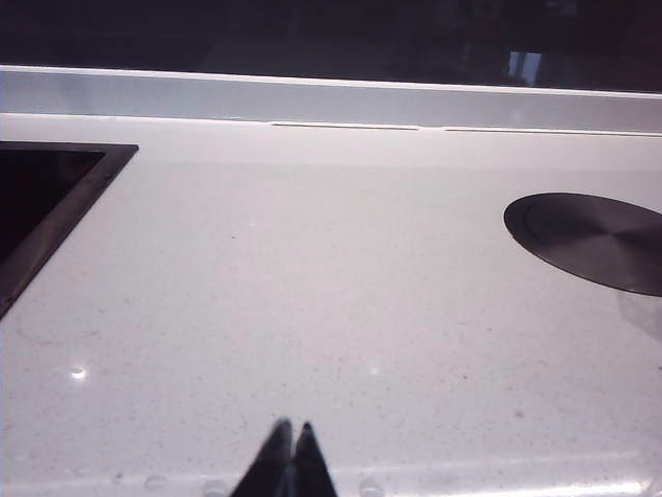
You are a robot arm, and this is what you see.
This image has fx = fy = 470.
Pick the nearer of the point at 448,171 and the point at 395,131. Format: JSON
Answer:
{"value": "point at 448,171"}
The point at 165,143 is it farther from camera than the point at 233,212? Format: JSON
Answer:
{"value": true}
I need the actual distance from the point at 448,171 to the point at 395,131, not the on-screen one. Use centimeters. Format: JSON
Answer:
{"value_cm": 14.0}
Checking: how far is the point at 599,381 from my camera right now? Use centimeters. Format: JSON
Answer:
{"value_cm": 24.3}
